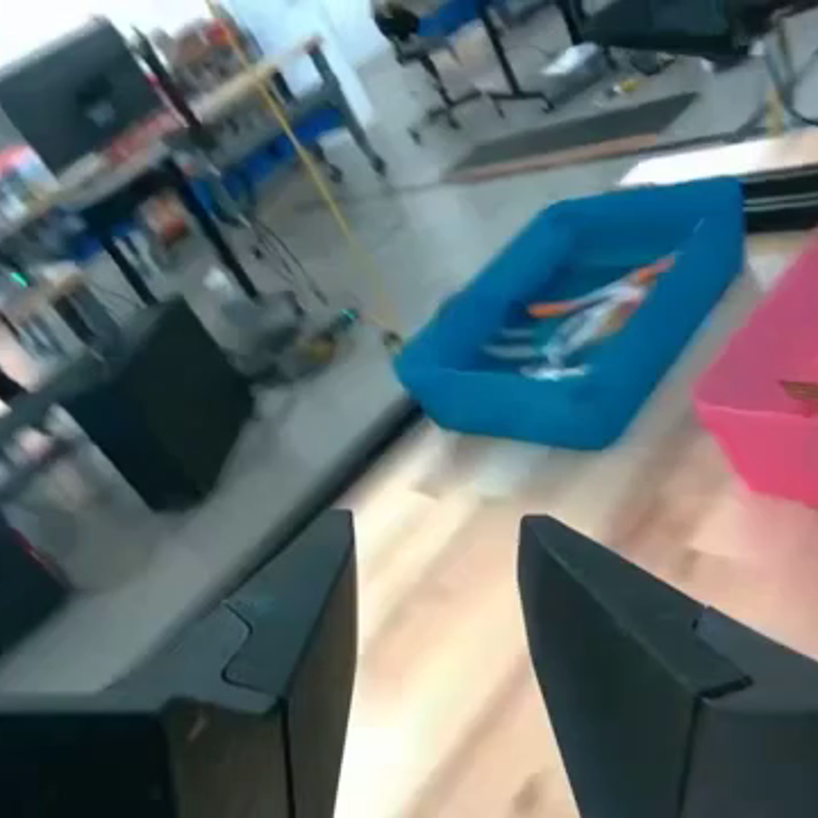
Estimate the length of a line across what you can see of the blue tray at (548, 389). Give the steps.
True span ~ 27.7 cm
Edges: (469, 432), (721, 180)
Span in pixels = sqrt((721 - 469)**2 + (432 - 180)**2) = 356 px
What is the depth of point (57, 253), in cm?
321.5
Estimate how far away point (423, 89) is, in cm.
570.8
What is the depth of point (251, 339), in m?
3.44
